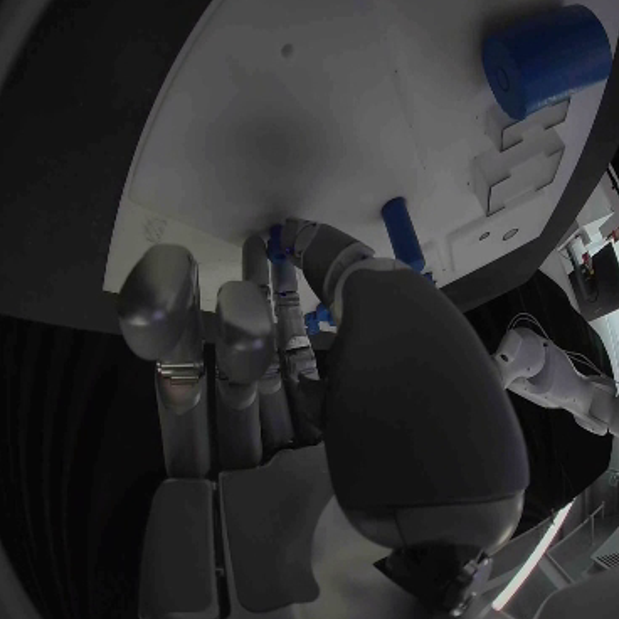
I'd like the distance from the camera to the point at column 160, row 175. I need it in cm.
About 7.4 centimetres.

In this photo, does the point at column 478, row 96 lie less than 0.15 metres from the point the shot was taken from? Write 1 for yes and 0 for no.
1

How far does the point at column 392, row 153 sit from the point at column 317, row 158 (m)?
Roughly 0.037 metres in a straight line.

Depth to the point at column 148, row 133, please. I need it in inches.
The point at column 148, row 133 sits about 2.4 inches away.

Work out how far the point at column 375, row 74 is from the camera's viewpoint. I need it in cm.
About 6.2 centimetres.

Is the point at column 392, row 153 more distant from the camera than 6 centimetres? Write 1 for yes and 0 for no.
1

